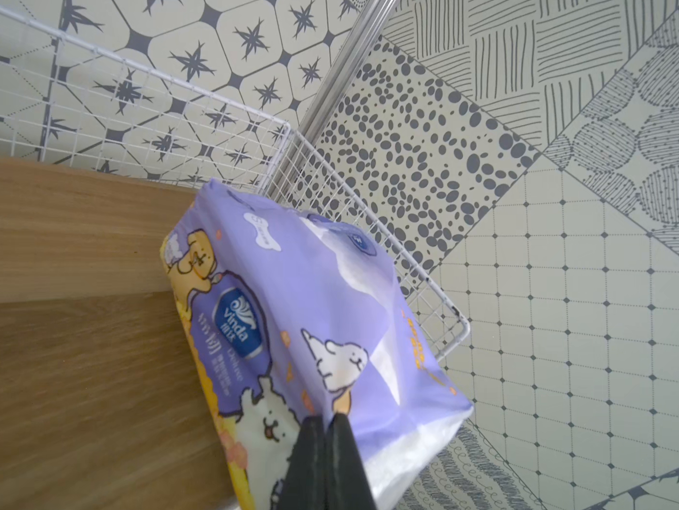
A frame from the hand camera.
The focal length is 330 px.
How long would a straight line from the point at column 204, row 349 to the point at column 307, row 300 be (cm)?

4.6 centimeters

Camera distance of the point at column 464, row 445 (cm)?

55.0 centimeters

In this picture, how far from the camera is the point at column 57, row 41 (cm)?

29.7 centimeters

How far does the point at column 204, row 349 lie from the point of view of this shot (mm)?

126 millimeters

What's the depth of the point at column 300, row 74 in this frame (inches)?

21.3 inches

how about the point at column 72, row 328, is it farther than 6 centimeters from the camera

Yes

